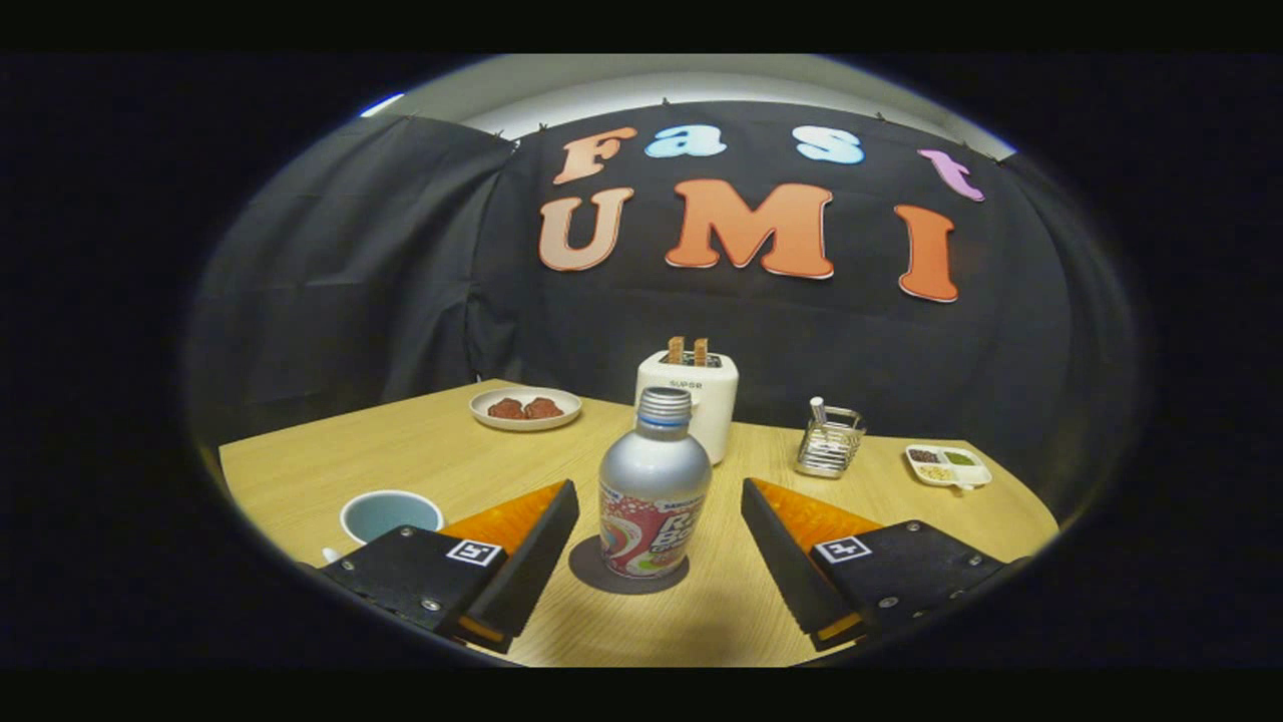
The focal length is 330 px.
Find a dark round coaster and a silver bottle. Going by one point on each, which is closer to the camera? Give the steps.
Dark round coaster: at (615, 581), depth ≈ 21.5 cm
Silver bottle: at (653, 486), depth ≈ 17.5 cm
Depths: 17.5 < 21.5
Closer: silver bottle
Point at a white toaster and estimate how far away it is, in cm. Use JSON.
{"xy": [702, 400], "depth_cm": 41.1}
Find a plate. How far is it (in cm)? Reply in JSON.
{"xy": [526, 408], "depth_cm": 58.1}
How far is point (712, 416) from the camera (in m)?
0.417
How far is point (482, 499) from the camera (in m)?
0.301
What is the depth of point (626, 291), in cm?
75.6
